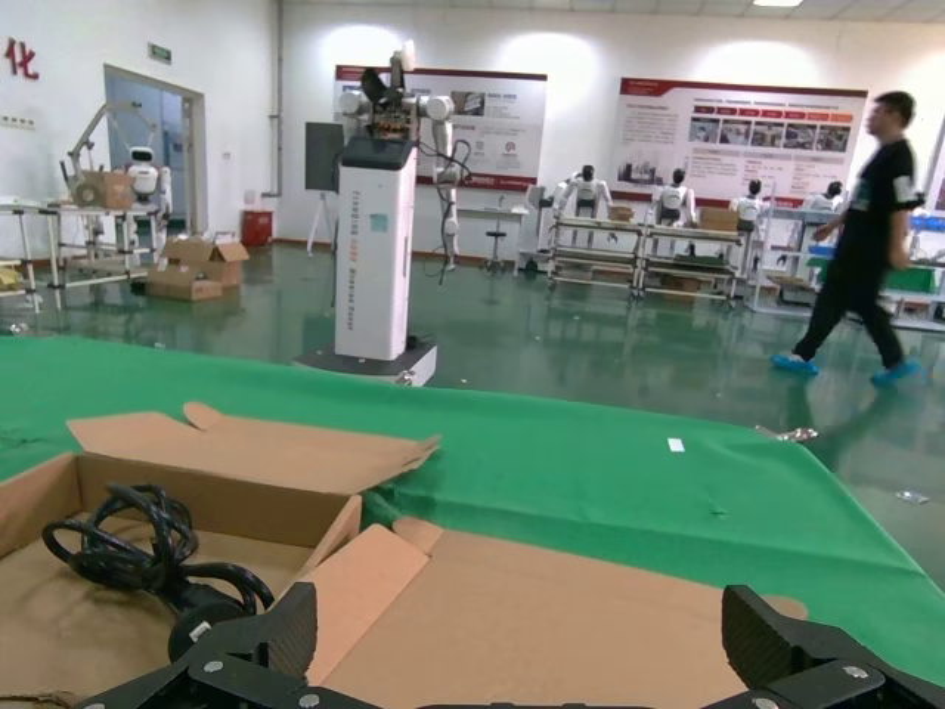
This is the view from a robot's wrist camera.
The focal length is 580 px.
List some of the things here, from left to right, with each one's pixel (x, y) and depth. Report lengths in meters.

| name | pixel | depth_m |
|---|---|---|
| black power cable | [104, 559] | 0.381 |
| brown cardboard box | [107, 189] | 4.403 |
| green exit sign | [160, 53] | 5.565 |
| brown cardboard box | [185, 281] | 4.709 |
| brown cardboard box | [222, 263] | 4.991 |
| red box | [257, 226] | 6.921 |
| brown cardboard box | [272, 499] | 0.458 |
| white humanoid robot | [386, 126] | 2.627 |
| brown cardboard box | [417, 615] | 0.368 |
| open brown cardboard box | [417, 613] | 0.370 |
| black stool | [493, 265] | 6.749 |
| red and white poster | [501, 115] | 6.439 |
| white humanoid robot | [589, 191] | 6.209 |
| metal workbench | [613, 269] | 6.307 |
| white humanoid robot | [674, 204] | 5.974 |
| brown cardboard box | [710, 217] | 5.895 |
| white humanoid robot | [747, 207] | 5.812 |
| red and white poster | [798, 142] | 6.110 |

